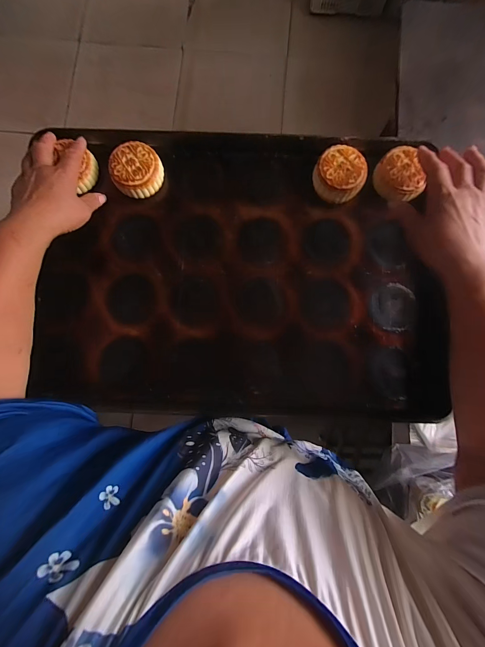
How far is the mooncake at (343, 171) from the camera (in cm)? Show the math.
Endpoints: (339, 144), (339, 204)
Physical size ≈ 8.8 cm
Apparent size = 204 - 144 = 60 px
Focal length ≈ 270 px
Distance = focal length · physical size / apparent size = 270 · 8.8 / 60 = 39.6 cm
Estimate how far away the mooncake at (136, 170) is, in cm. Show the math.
Endpoints: (136, 141), (136, 199)
Physical size ≈ 8.6 cm
Apparent size = 199 - 141 = 58 px
Distance = focal length · physical size / apparent size = 270 · 8.6 / 58 = 40.0 cm
